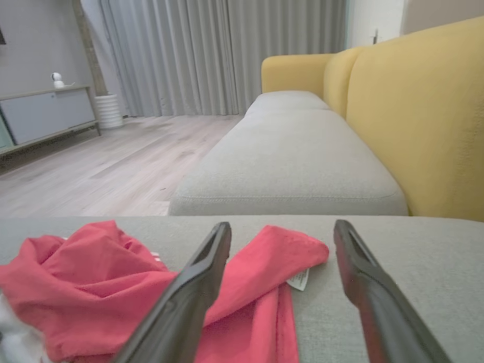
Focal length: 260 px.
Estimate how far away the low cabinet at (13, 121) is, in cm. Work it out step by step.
True size ≈ 36.0 cm
Endpoints: (6, 97), (22, 148)
Size in the image = √((22 - 6)² + (148 - 97)²) = 53 px
Depth = focal length × true size / size in the image = 260 × 36.0 / 53 = 176.6 cm
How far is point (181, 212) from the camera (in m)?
0.572
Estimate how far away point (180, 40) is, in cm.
314.4
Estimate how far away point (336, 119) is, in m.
1.189
